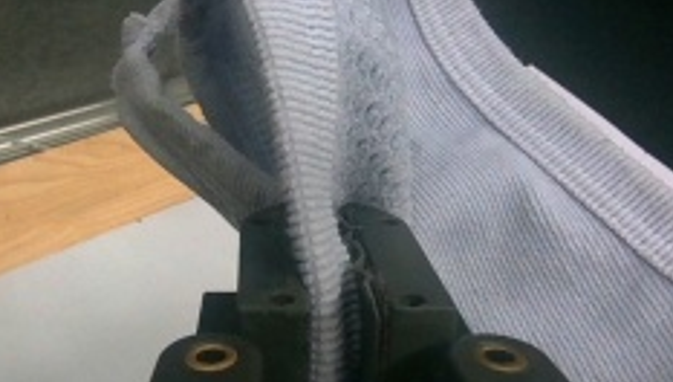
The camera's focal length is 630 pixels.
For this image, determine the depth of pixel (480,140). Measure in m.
0.165 m

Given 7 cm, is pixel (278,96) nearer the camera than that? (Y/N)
N

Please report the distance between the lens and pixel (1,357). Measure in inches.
11.4 in

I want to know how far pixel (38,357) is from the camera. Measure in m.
0.295 m

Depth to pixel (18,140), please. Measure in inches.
47.0 in

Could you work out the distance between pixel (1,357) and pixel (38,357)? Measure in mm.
18 mm

